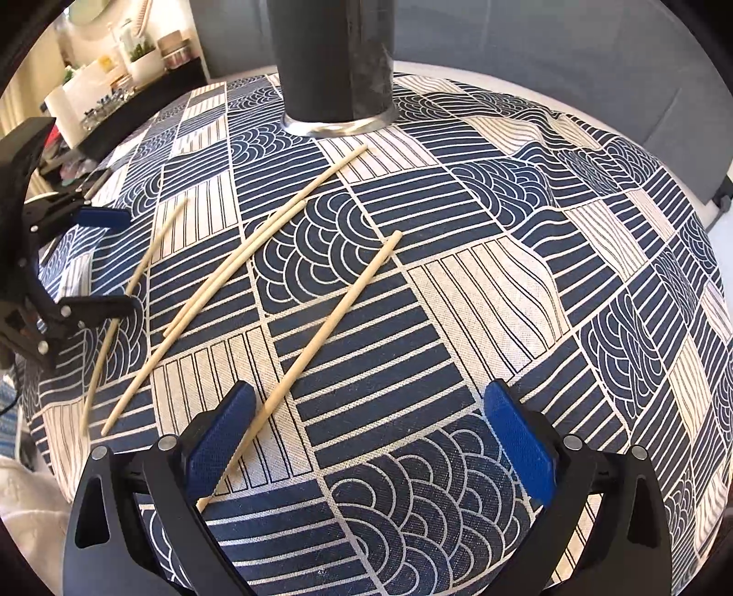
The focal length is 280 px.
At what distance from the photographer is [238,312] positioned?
133 millimetres

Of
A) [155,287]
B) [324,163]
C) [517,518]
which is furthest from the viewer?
[324,163]

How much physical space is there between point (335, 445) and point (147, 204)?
0.822ft

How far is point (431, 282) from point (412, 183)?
79 mm

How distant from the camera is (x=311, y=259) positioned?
14.7cm

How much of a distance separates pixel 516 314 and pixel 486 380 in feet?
0.128

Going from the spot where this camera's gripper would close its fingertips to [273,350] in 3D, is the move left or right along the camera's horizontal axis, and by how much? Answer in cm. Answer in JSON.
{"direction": "left", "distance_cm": 4.4}

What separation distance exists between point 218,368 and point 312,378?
4.7 centimetres

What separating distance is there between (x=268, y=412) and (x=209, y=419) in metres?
0.034

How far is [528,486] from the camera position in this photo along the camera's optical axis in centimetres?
6.3

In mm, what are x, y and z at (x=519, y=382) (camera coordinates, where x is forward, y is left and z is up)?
(112, -70, -35)

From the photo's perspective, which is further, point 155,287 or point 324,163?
point 324,163

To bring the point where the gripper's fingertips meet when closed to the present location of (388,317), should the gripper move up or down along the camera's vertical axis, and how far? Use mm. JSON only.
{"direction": "up", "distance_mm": 31}

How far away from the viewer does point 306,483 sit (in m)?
0.096

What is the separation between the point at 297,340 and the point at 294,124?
20.4cm

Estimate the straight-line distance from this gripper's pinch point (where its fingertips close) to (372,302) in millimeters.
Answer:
38

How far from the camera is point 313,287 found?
13.8cm

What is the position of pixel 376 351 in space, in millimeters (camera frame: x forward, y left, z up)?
(123, -5, -20)

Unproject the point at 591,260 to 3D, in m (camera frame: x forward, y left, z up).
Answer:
(0.145, -0.154, 0.031)

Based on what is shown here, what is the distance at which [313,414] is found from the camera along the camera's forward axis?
0.110 m

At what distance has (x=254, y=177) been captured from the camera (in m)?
0.185

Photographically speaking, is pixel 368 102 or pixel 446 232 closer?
pixel 446 232

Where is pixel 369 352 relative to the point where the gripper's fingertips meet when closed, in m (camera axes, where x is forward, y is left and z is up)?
(-0.007, 0.000, 0.016)

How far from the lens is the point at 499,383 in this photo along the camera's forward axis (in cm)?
10.0

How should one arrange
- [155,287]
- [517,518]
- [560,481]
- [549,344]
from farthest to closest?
[155,287] > [549,344] > [517,518] > [560,481]

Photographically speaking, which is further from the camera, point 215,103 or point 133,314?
point 215,103

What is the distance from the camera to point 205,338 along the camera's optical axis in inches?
4.98
